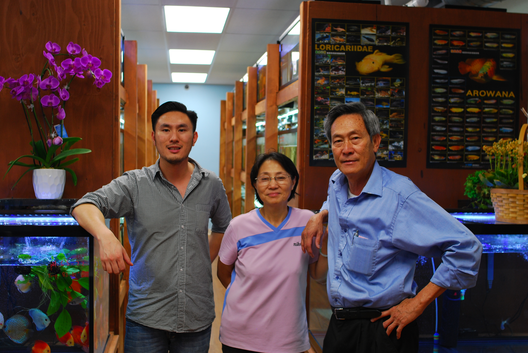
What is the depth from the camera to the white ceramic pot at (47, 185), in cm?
232.0
